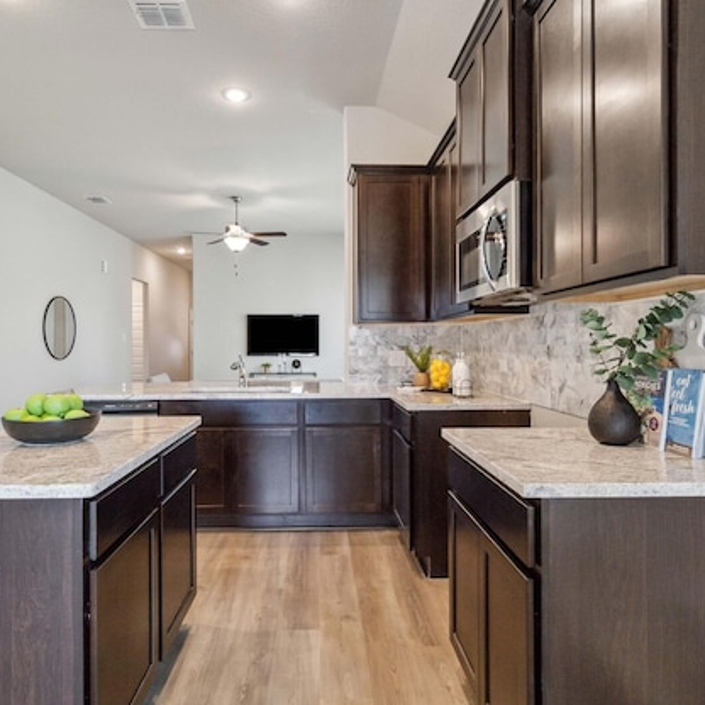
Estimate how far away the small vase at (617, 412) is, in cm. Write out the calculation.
Opposite edges: (613, 379), (613, 445)
Real span ~ 19.7 cm
Span in the image = 445 - 379 = 66 px
Focal length ~ 570 px
Distance = focal length * real span / span in the image = 570 * 19.7 / 66 = 170.1 cm
